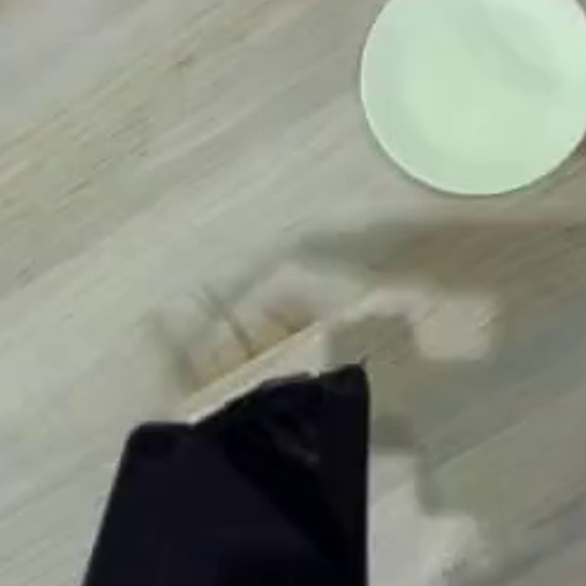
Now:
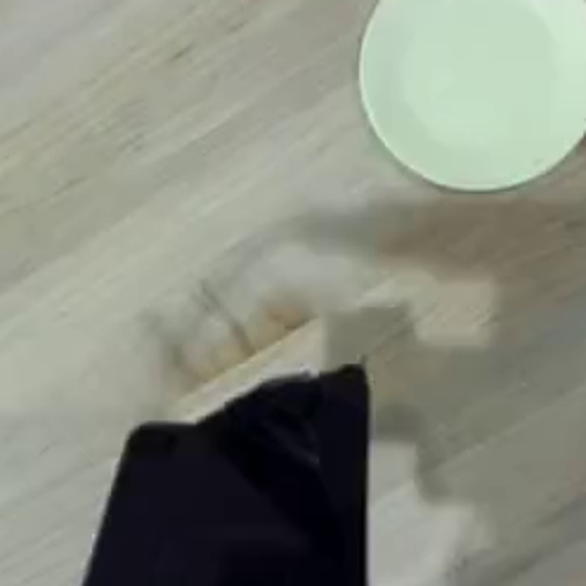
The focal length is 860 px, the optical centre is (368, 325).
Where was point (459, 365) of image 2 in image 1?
[459, 367]
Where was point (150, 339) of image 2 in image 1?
[153, 341]
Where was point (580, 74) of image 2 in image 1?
[576, 82]
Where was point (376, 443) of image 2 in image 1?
[376, 445]
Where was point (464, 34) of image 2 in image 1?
[463, 43]
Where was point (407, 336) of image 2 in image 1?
[407, 338]
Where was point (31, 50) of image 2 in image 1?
[39, 58]
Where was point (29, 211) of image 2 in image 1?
[36, 215]
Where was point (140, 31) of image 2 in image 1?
[146, 40]
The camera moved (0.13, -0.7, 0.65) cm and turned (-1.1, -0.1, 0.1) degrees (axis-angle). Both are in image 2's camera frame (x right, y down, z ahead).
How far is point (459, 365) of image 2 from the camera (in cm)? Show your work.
Match in image 1: (459, 367)
Lens distortion: small
With the camera's turn undone = (459, 367) rotated by (1.1, 0.1, -0.1) degrees = (461, 350)
Disparity in y = 350 - 365 = -15 px
Pixels from centre = 350 - 325 = 25 px
Depth = (focal length * move down - pixels from centre * move ahead) / disparity = (860 * (-0.7) - 25 * 0.65) / (-15) = (-602 - 16.25) / (-15) = -618.25 / (-15) = 41.2 cm
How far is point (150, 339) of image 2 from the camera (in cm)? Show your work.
Match in image 1: (153, 341)
Lens distortion: small
With the camera's turn undone = (153, 341) rotated by (1.1, 0.1, -0.1) degrees = (155, 325)
Disparity in y = 325 - 339 = -14 px
Pixels from centre = 325 - 325 = 0 px
Depth = (focal length * move down - pixels from centre * move ahead) / disparity = (860 * (-0.7) - 0 * 0.65) / (-14) = (-602 - 0) / (-14) = -602 / (-14) = 43.0 cm
